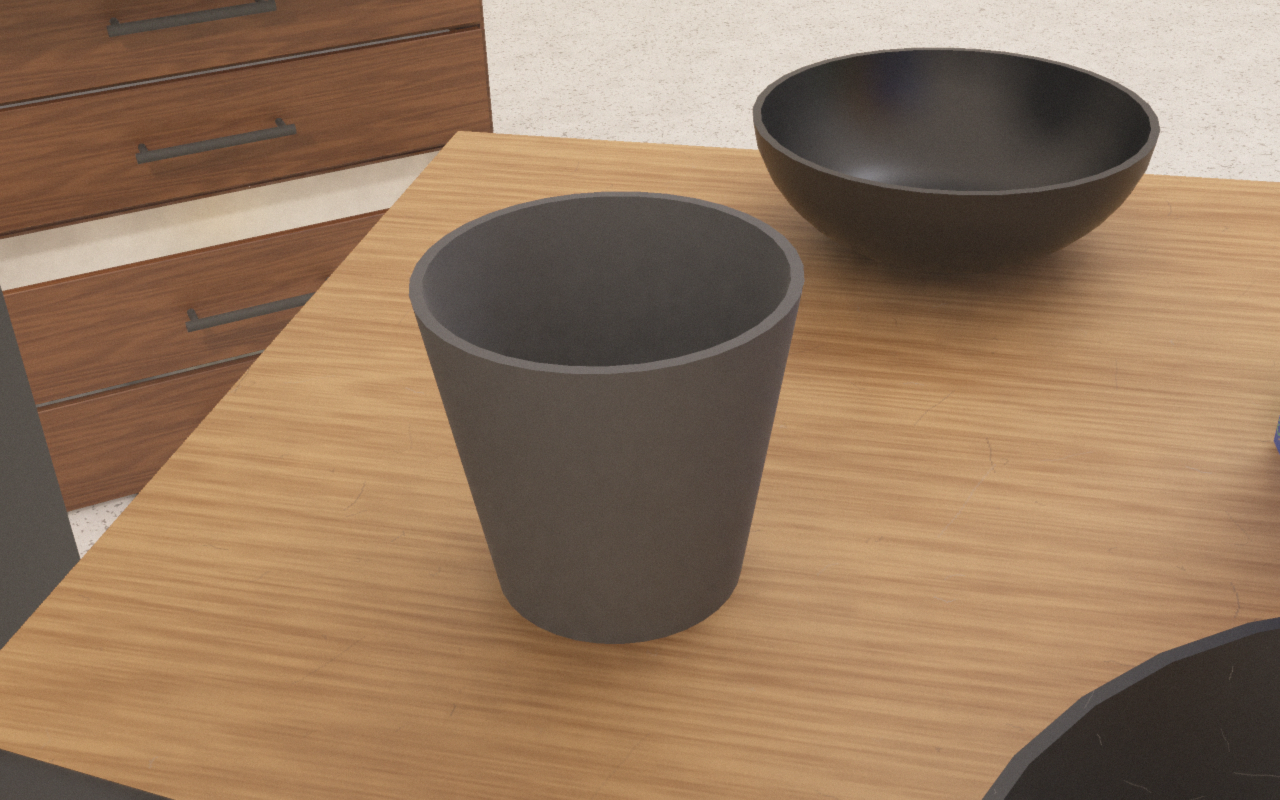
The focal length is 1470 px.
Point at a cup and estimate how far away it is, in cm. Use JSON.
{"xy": [620, 449], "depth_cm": 30.9}
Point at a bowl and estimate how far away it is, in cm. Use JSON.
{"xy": [954, 147], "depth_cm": 56.6}
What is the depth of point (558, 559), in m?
0.334
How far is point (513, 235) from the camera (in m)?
0.364
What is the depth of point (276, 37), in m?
1.511
